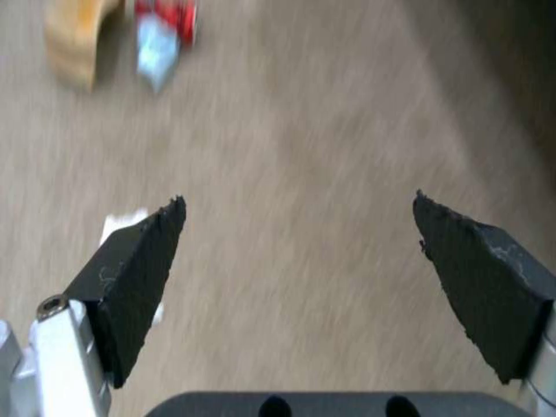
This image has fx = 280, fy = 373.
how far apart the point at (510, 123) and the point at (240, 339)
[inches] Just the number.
23.4
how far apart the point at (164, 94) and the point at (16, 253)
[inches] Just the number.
11.4
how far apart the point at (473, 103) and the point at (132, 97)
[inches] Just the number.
26.5
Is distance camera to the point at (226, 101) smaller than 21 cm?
no
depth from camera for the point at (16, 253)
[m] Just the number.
0.402
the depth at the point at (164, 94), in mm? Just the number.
525
